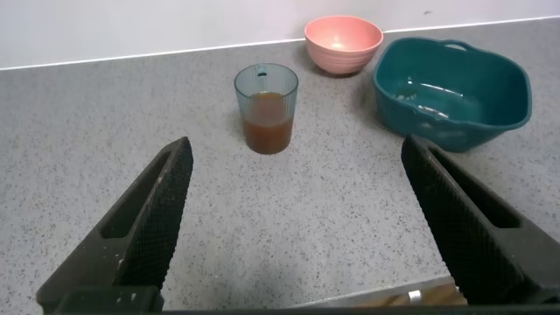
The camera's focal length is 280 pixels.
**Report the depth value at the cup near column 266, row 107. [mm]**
Estimated at 358 mm.

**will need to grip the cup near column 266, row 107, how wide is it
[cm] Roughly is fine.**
Close to 8 cm.

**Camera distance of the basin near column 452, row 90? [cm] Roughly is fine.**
Looks like 51 cm.

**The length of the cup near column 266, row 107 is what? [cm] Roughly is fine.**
I'd guess 13 cm.

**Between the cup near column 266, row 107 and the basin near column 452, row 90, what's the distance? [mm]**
~374 mm

